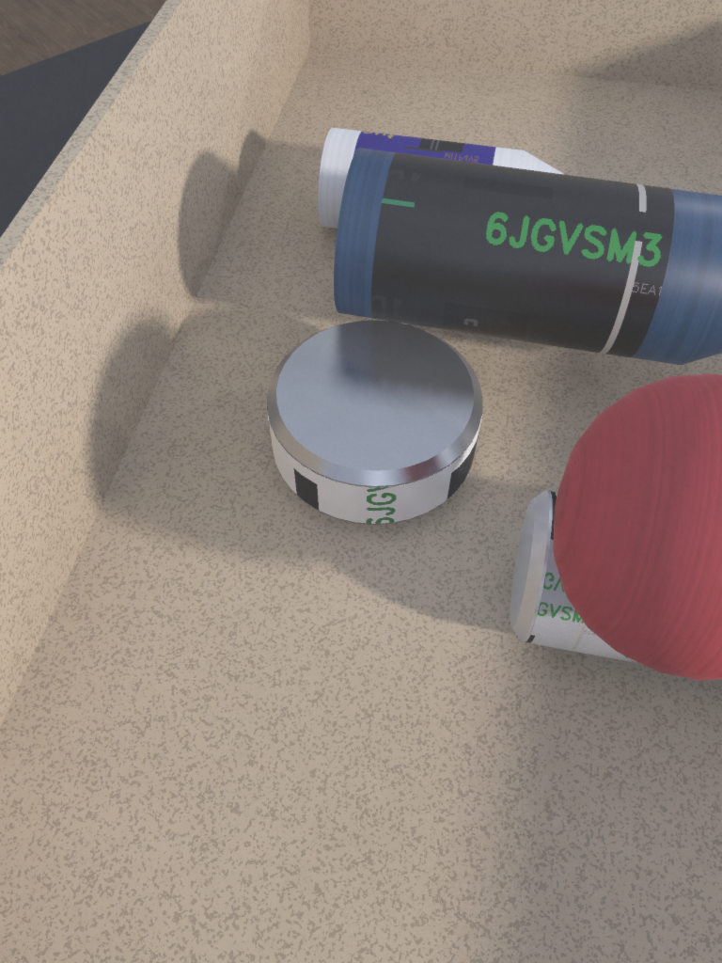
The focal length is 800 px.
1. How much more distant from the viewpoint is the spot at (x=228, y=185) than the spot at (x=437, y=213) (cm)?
Depth-wise, the spot at (x=228, y=185) exceeds the spot at (x=437, y=213) by 11.8 cm.
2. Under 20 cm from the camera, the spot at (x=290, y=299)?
no
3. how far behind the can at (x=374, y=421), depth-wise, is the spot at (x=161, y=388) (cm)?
Along the viewing axis, the spot at (x=161, y=388) lies beyond the can at (x=374, y=421) by 5.5 cm.
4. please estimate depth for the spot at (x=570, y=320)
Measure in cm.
The picture puts the spot at (x=570, y=320) at a depth of 30.2 cm.
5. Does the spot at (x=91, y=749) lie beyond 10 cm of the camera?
yes
